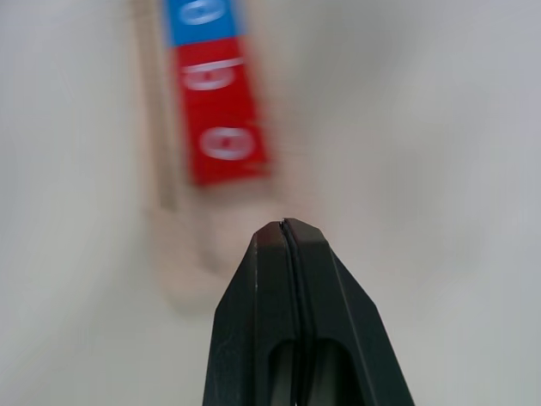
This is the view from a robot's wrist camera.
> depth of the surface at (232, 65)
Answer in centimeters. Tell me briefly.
The surface at (232, 65) appears at a camera distance of 15.3 centimeters.
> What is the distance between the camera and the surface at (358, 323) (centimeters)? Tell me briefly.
Seen from the camera, the surface at (358, 323) lies at a depth of 6.2 centimeters.
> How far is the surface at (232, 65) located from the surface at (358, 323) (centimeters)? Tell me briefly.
The real-world distance between the surface at (232, 65) and the surface at (358, 323) is approximately 12.9 centimeters.
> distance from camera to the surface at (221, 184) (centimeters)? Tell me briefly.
Seen from the camera, the surface at (221, 184) lies at a depth of 14.2 centimeters.
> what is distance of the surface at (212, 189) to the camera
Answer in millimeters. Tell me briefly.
Relative to the camera, the surface at (212, 189) sits at a depth of 142 millimeters.
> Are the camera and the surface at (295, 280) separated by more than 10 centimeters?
Nope
